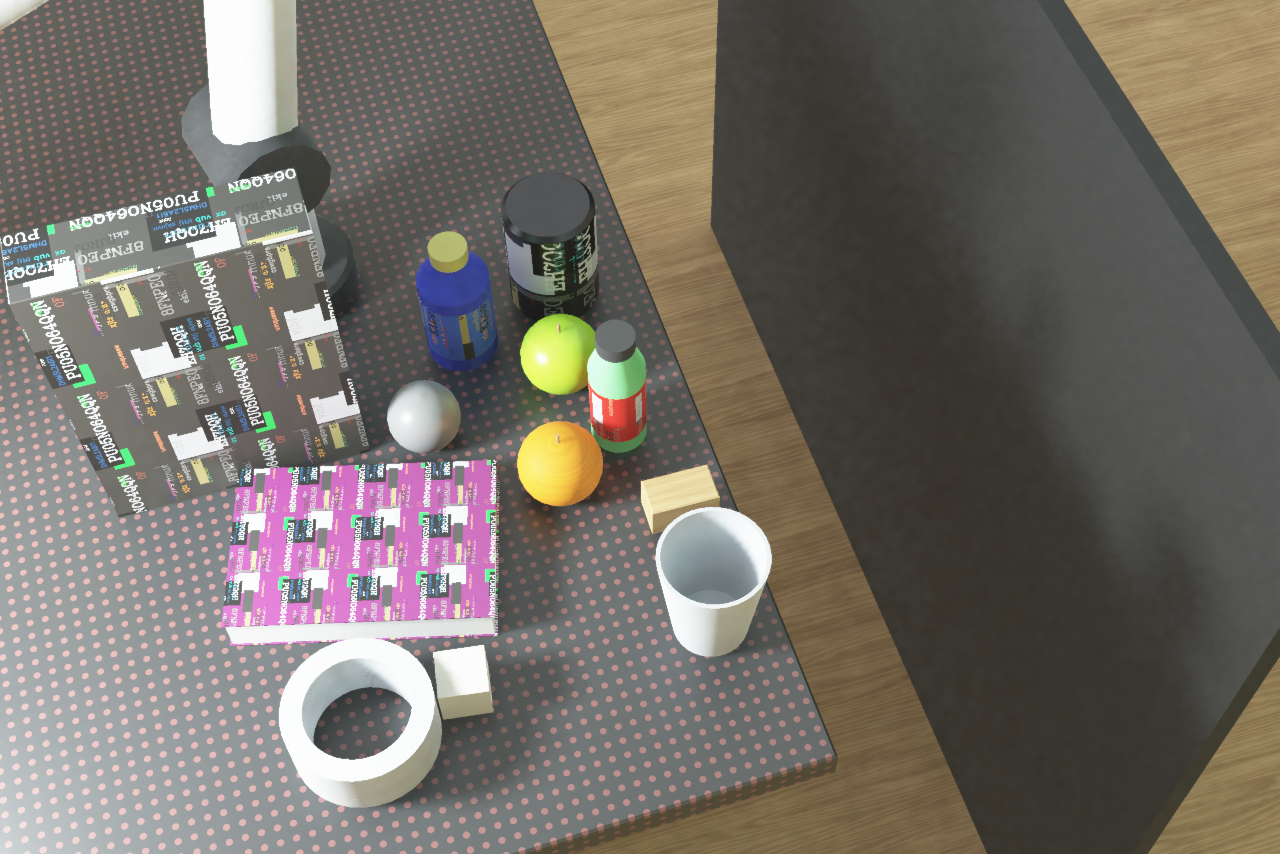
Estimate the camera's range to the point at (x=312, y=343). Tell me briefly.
Looks like 1.23m.
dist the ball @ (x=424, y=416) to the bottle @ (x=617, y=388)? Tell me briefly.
Looks like 0.15m.
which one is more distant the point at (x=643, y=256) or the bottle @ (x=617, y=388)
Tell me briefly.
the point at (x=643, y=256)
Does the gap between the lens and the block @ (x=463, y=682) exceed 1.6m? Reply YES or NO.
NO
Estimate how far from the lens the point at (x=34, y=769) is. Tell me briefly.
1.22m, roughly.
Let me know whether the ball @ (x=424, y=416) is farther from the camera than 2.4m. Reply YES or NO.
NO
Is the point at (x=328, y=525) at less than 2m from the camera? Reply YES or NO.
YES
